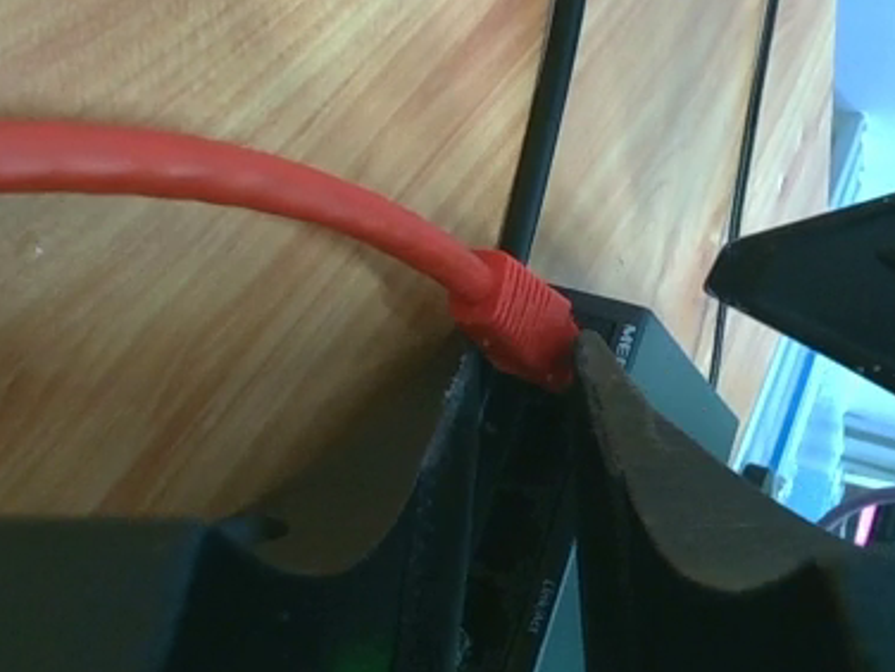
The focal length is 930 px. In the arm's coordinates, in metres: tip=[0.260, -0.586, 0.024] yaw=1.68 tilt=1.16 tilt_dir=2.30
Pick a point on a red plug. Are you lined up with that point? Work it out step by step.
Red plug: at (520, 322)
Going straight down, the gripper lands at: (520, 356)
Error right in the picture ≈ -0.006 m
Error up in the picture ≈ 0.009 m
Picture right, in the arm's axes = (cos(yaw), sin(yaw)) = (cos(1.68), sin(1.68)) = (-0.109, 0.994)
Picture up, in the arm's axes = (-sin(yaw), cos(yaw)) = (-0.994, -0.109)
Move = error right × picture right + error up × picture up = -0.006 × (-0.109, 0.994) + 0.009 × (-0.994, -0.109) = (-0.008, -0.007) m
Target = tip + move = (0.260, -0.586) + (-0.008, -0.007) = (0.252, -0.593) m
Distance to move = √((-0.008)² + (-0.007)²) = 0.011 m
Lined up (within 0.02 m)? 0.011 < 0.02, so yes
